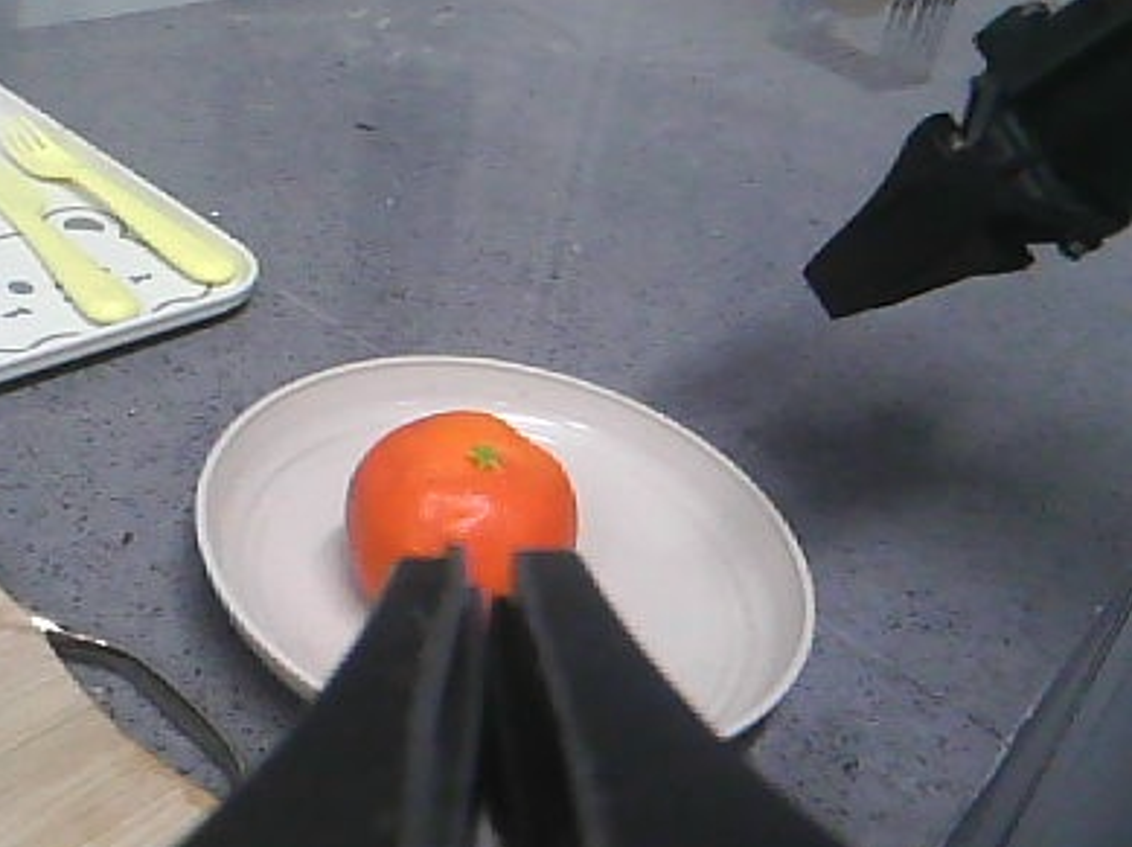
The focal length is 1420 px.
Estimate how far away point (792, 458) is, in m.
0.576
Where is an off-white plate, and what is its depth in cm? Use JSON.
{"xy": [699, 566], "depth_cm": 49.1}
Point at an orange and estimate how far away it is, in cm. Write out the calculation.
Pixel: (446, 481)
Edge pixels: (346, 509), (573, 499)
Span in the image = √((573 − 346)² + (509 − 499)²) = 227 px
True span ≈ 6.9 cm
Distance = focal length × true span / span in the image = 1420 × 6.9 / 227 = 43.2 cm
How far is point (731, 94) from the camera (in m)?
0.955
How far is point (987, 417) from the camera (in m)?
0.632
